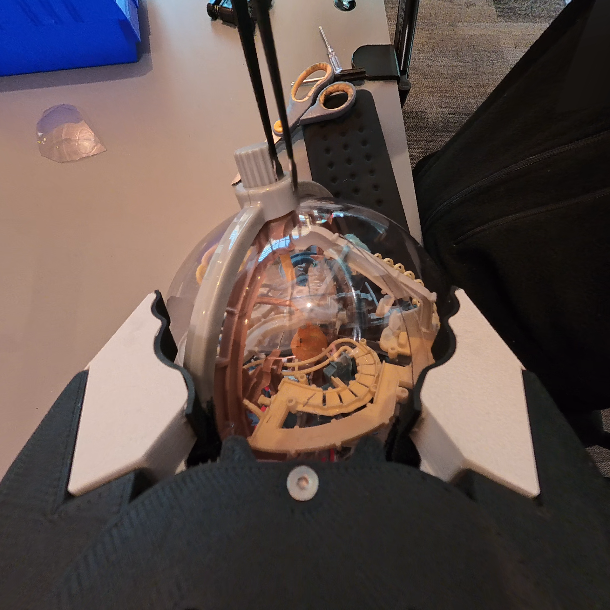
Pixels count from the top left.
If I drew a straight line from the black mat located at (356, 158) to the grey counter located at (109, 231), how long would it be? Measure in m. 0.322 meters
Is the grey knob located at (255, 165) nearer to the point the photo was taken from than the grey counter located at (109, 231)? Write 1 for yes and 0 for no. 1
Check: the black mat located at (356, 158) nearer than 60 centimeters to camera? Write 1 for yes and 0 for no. 1
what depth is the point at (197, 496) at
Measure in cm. 4.7 centimeters
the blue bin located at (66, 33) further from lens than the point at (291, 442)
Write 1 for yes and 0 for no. 1
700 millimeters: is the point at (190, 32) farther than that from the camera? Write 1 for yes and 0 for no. 0
